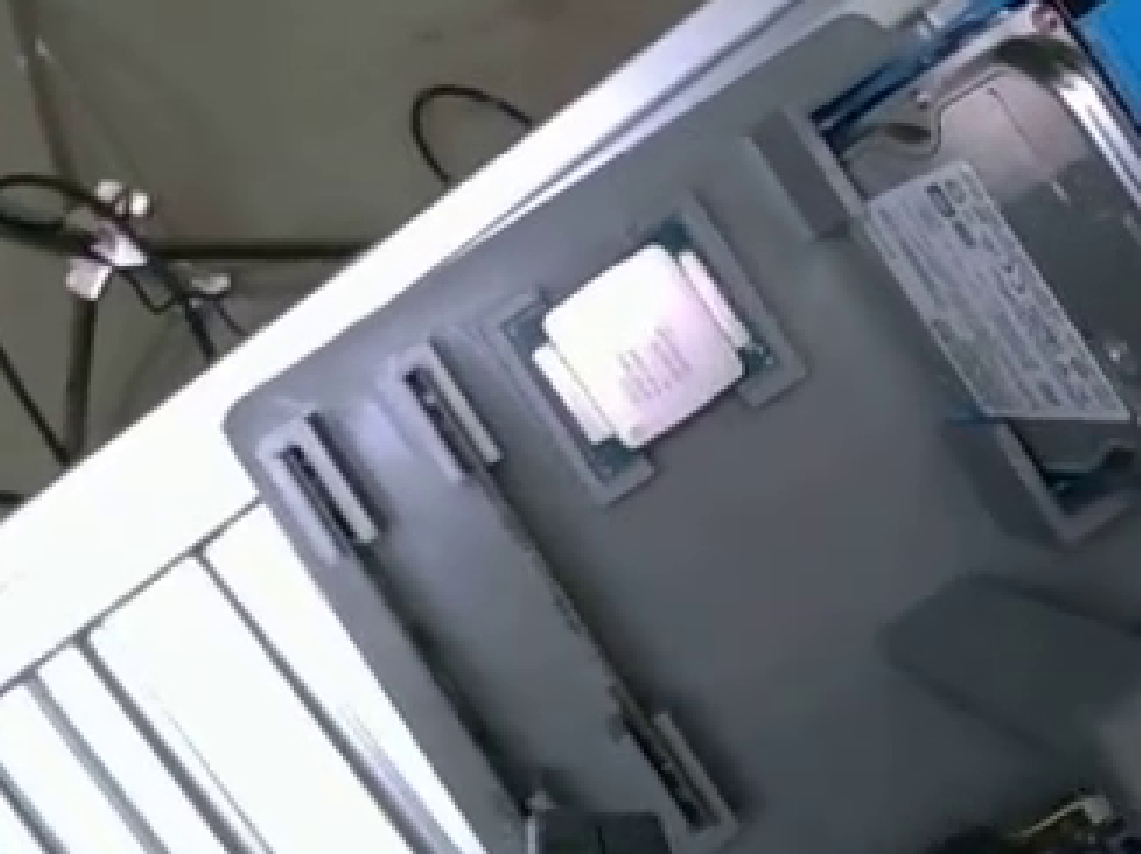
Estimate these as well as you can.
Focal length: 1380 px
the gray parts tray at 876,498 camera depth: 36.6cm
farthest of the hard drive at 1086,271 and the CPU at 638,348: the CPU
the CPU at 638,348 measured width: 5.0cm
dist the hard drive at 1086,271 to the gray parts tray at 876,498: 12.6cm
